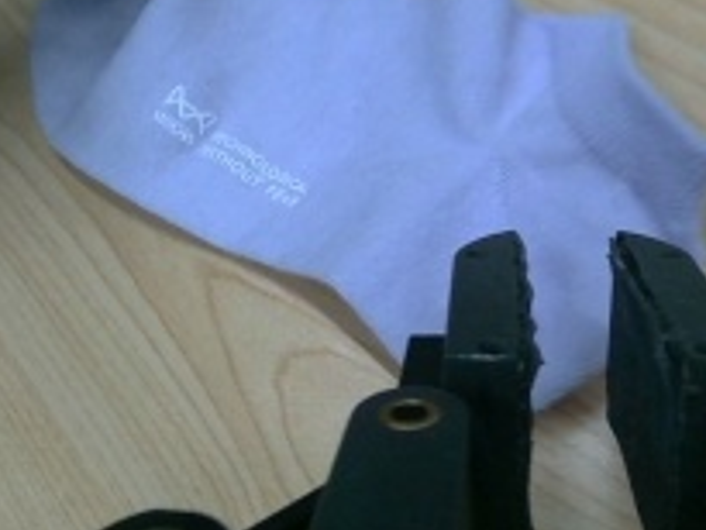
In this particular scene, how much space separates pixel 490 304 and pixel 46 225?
133 millimetres

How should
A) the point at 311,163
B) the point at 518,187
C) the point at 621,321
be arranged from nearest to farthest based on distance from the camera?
the point at 621,321
the point at 518,187
the point at 311,163

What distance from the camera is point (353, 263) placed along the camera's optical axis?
14.0 centimetres

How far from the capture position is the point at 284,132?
0.571ft

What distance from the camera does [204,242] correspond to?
0.17 m

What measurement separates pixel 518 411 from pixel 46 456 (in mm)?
107

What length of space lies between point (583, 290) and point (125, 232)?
4.19 inches

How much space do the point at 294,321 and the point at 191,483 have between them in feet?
0.11

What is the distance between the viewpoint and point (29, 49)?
225 millimetres

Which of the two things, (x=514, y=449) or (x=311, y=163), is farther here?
(x=311, y=163)

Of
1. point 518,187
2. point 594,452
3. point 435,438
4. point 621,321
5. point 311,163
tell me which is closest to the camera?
point 435,438

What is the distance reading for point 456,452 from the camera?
6.4 cm

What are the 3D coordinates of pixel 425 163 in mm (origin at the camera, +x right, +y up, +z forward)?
(15, 21, 152)

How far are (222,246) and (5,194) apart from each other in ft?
0.21

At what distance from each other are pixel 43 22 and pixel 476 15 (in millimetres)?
123

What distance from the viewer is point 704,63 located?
0.15 metres

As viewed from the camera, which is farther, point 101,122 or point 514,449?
point 101,122

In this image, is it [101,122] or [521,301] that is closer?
[521,301]

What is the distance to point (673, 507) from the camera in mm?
72

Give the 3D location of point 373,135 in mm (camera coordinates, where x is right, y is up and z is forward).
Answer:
(5, 28, 164)

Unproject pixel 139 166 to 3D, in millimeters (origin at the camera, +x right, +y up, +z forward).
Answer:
(-45, 22, 175)

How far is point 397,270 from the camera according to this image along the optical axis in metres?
0.14

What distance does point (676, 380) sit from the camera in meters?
0.07
